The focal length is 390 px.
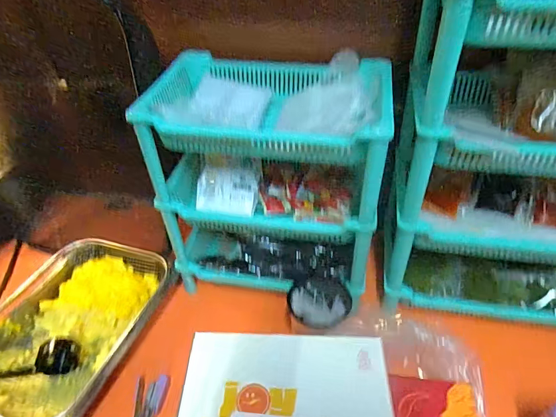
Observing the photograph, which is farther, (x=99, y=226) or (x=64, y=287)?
(x=99, y=226)

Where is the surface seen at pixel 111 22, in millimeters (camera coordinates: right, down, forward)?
(-352, -393, 832)

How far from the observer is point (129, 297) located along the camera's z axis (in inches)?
25.00

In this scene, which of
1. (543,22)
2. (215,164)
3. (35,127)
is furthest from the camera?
(35,127)

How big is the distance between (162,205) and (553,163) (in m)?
0.479

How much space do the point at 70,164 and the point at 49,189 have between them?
0.069 metres

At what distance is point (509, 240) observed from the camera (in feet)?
1.783

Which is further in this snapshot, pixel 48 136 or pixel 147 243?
pixel 147 243

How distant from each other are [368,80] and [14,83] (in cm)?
62.8

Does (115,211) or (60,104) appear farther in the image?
(115,211)

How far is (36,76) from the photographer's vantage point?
745 millimetres

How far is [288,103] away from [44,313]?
518mm

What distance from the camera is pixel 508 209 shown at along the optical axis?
58.7cm

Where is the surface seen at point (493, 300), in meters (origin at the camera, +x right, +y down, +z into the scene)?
(0.325, 0.139, 0.595)

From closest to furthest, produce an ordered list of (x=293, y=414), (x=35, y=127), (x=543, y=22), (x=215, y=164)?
(x=293, y=414) → (x=543, y=22) → (x=215, y=164) → (x=35, y=127)

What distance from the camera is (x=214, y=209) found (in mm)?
588

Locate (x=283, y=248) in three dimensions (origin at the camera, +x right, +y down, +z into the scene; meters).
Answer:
(0.009, 0.068, 0.664)

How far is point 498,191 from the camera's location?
588 mm

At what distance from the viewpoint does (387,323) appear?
1.530 ft

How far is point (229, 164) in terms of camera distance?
1.957 feet

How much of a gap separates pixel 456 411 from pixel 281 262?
43.2cm

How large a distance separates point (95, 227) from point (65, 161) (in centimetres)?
16.8

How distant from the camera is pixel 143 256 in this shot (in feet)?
2.277
